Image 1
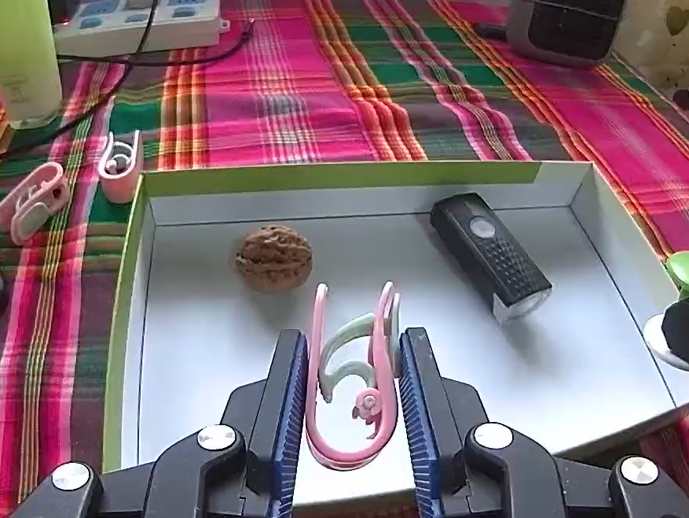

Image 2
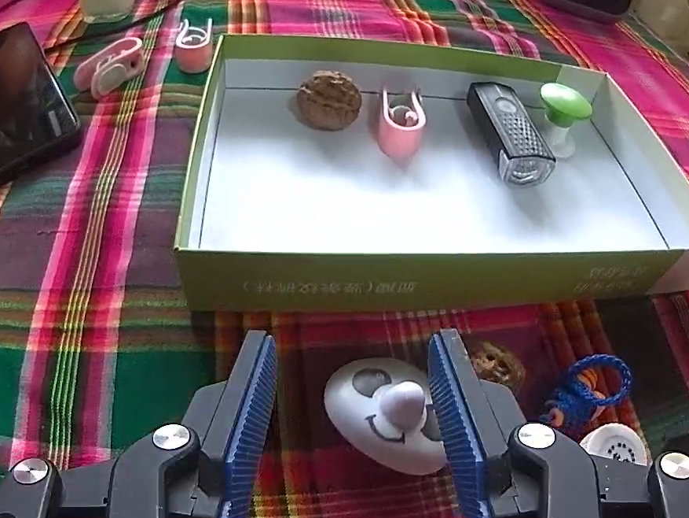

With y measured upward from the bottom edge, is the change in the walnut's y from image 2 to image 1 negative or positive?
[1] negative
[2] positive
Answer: [1] negative
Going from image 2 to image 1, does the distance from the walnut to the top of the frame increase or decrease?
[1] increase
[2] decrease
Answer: [1] increase
